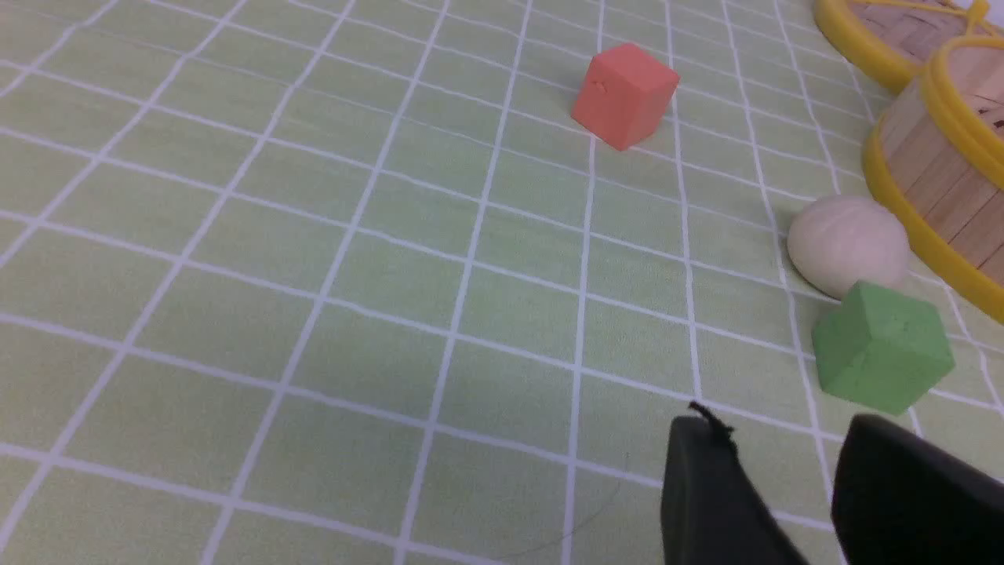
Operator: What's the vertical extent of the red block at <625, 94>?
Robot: 1.4 inches.
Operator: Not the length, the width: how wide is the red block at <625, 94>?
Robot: 1.8 inches.
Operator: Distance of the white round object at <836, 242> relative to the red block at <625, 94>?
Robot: 4.8 inches.
